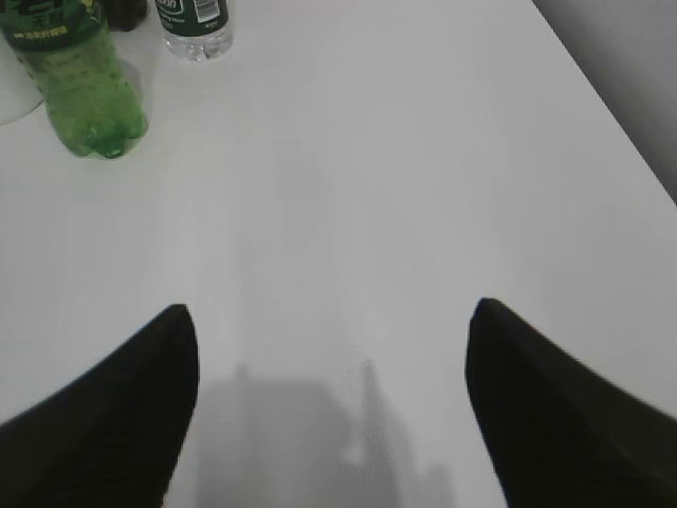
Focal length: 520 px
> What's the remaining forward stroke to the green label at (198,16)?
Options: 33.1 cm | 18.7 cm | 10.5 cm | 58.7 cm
33.1 cm
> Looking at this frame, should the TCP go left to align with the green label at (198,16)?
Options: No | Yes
Yes
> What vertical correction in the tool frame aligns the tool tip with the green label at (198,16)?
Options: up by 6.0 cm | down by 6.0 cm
up by 6.0 cm
